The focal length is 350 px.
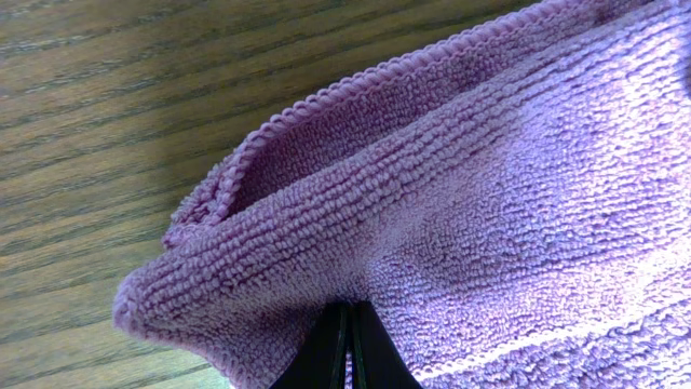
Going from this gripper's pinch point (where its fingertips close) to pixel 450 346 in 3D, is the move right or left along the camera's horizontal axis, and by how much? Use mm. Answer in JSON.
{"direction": "right", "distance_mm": 27}

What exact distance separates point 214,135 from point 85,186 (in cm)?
3.3

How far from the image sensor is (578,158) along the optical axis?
0.076 metres

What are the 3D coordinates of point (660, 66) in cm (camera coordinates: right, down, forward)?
(6.2, -2.6, 6.9)

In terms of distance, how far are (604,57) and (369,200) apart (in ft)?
0.176

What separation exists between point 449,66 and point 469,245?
40 millimetres

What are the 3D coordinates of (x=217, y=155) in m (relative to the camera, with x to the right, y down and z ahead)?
(-0.031, -0.009, 0.083)

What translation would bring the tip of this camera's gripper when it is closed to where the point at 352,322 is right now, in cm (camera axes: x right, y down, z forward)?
(0.2, -0.4, -1.3)

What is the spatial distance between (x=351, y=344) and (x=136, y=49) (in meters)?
0.081

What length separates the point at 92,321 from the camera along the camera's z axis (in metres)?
0.091

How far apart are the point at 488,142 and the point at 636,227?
0.044 metres

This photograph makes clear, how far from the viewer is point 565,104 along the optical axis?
7.1 centimetres

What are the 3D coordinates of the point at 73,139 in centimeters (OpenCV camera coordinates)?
(-6.3, -1.3, 7.9)

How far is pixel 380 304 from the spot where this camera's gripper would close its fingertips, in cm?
1.4

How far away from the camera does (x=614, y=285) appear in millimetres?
85

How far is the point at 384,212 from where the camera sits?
0.069m

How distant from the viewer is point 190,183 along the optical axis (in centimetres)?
8.4

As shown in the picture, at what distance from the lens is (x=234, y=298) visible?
7.0 centimetres

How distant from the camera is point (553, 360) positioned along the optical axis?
91mm

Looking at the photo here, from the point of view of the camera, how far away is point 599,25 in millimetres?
73

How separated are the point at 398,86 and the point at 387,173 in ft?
0.068
